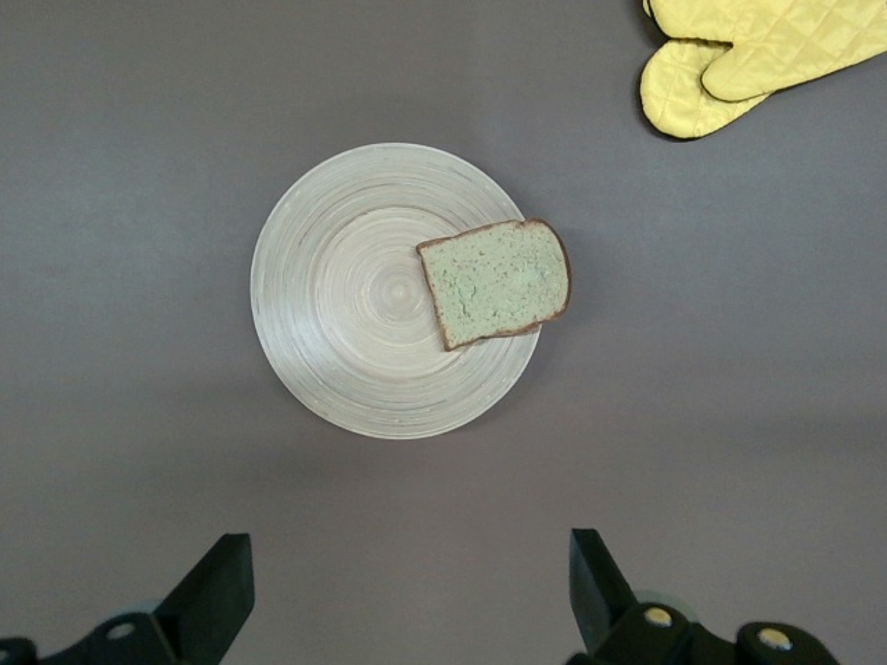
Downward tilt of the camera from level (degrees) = 84
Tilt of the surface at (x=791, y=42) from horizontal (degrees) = 3
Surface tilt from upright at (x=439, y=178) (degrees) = 66
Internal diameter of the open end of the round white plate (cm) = 27.8
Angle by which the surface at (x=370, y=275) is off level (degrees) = 2
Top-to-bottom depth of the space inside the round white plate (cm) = 3.1
